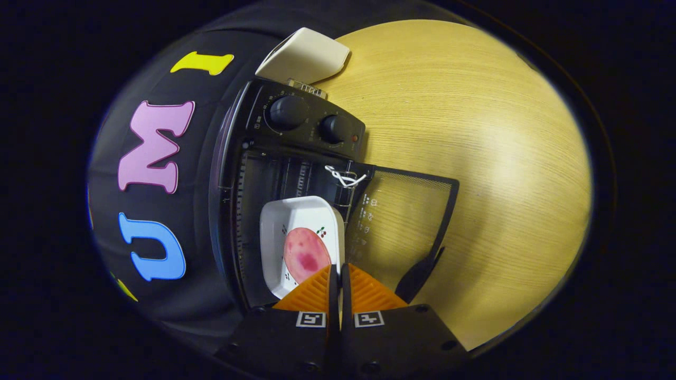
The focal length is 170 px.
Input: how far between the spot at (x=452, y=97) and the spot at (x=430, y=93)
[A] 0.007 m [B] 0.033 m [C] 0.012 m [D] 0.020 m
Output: [B] 0.033 m
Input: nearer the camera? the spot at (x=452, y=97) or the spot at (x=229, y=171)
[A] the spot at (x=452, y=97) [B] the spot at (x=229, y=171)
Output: [B] the spot at (x=229, y=171)
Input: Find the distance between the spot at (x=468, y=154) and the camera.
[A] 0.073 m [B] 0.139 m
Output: [B] 0.139 m
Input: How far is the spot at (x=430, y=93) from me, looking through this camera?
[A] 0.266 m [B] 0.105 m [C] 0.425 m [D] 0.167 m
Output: [D] 0.167 m
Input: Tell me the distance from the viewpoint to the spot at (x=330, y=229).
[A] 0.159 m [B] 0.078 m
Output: [A] 0.159 m
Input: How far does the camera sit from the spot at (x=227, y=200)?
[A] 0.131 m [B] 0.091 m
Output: [A] 0.131 m
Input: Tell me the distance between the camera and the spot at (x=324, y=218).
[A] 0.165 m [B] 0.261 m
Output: [A] 0.165 m
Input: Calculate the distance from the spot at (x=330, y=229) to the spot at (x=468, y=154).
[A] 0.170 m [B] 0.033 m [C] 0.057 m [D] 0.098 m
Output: [A] 0.170 m
